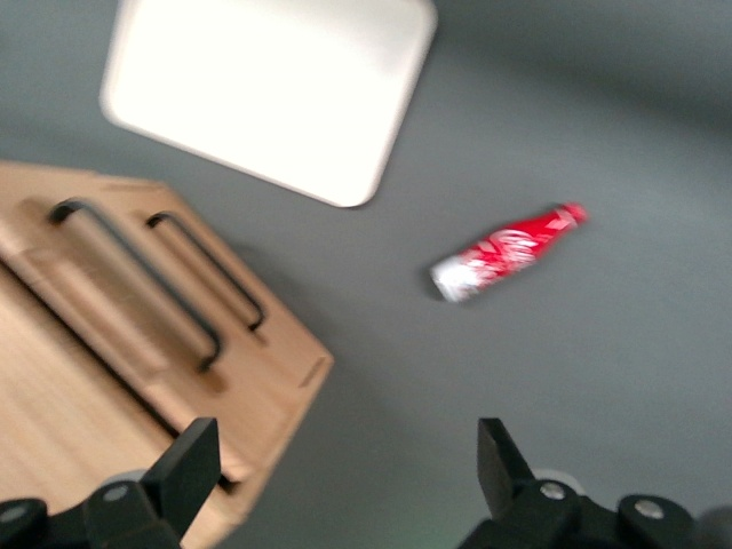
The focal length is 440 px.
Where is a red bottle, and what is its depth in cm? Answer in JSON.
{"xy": [511, 248], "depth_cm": 53.3}
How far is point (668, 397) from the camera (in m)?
0.578
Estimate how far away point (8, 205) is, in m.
0.304
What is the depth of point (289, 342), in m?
0.540
